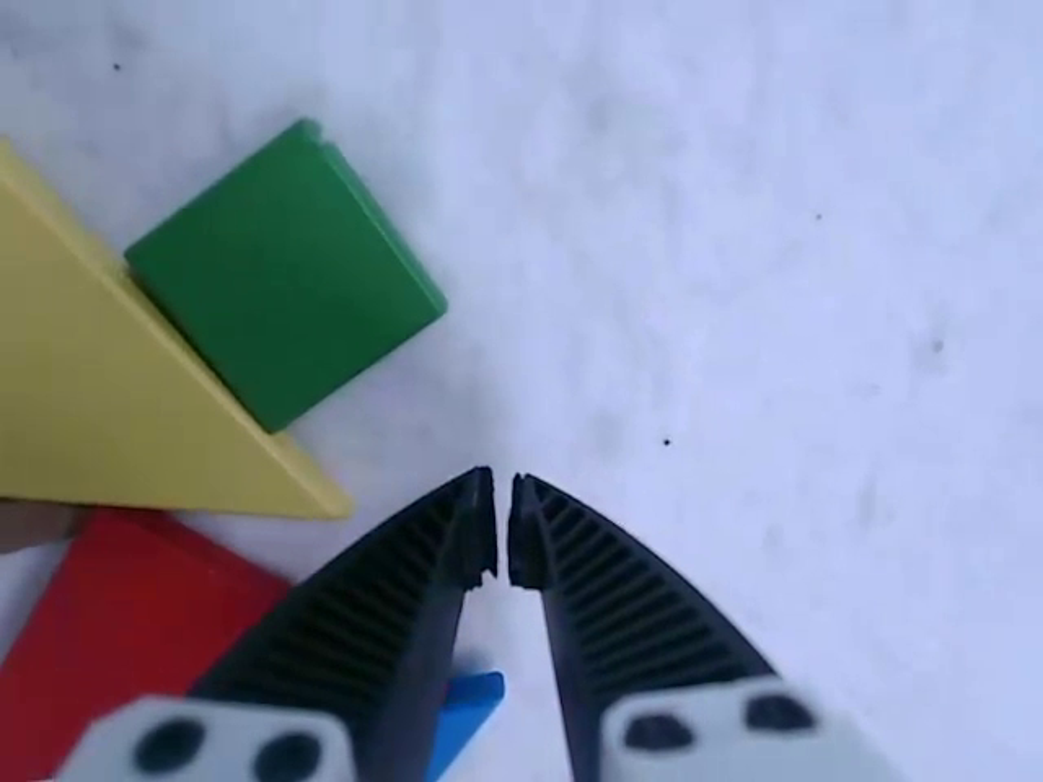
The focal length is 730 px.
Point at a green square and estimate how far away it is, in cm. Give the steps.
Location: (286, 294)
Edge pixels: (214, 185), (355, 373)
Span in the image = sqrt((355 - 214)**2 + (373 - 185)**2) = 235 px
Actual span ~ 3.5 cm
Distance from the camera = focal length * actual span / span in the image = 730 * 3.5 / 235 = 10.9 cm
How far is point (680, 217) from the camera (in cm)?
12.3
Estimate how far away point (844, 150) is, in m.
0.122
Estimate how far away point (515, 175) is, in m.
0.120
